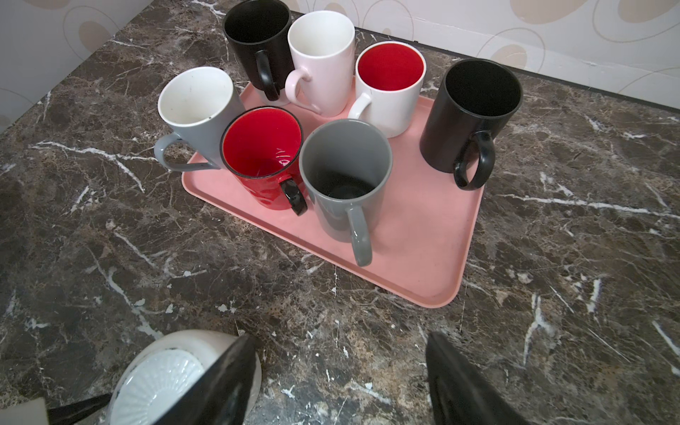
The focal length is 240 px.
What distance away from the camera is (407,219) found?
29.9 cm

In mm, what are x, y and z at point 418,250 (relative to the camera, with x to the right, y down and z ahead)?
(95, 44, 284)

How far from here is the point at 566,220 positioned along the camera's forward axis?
0.291 m

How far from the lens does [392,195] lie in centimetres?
31.3

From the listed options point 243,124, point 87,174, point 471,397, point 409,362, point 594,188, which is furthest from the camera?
point 87,174

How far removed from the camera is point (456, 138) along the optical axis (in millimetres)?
268

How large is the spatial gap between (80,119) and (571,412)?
29.36 inches

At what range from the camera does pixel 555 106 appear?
35.8 centimetres

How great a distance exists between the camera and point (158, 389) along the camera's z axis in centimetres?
17.2

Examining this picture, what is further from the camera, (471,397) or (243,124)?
(243,124)

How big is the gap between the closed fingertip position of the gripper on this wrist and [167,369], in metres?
0.161

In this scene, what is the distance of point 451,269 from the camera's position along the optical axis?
0.272m

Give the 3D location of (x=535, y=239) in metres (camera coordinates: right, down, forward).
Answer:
(0.236, 0.032, 0.285)

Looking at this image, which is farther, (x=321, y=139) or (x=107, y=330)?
(x=107, y=330)

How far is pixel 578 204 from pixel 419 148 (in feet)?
0.675

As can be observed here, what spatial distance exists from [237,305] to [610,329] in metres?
0.400

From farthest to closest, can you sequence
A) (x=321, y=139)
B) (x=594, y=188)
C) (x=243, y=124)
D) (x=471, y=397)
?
(x=594, y=188), (x=243, y=124), (x=321, y=139), (x=471, y=397)

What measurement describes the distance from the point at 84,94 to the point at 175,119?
334 millimetres

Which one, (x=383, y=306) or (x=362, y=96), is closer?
(x=383, y=306)

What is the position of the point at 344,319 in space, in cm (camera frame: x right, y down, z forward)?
(0.6, 11.2, 26.2)

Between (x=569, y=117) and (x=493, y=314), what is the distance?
0.998ft

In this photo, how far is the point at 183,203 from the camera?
32.7cm

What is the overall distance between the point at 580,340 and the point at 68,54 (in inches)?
36.42

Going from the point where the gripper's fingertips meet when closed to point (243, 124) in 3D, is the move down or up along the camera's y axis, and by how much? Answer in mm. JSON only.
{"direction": "up", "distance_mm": 141}

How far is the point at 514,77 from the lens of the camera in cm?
25.1

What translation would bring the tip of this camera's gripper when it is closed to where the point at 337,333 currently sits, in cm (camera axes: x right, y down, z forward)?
(-0.2, 7.3, 16.2)

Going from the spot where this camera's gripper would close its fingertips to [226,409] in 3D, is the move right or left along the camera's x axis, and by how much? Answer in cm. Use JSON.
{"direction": "left", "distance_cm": 3.6}
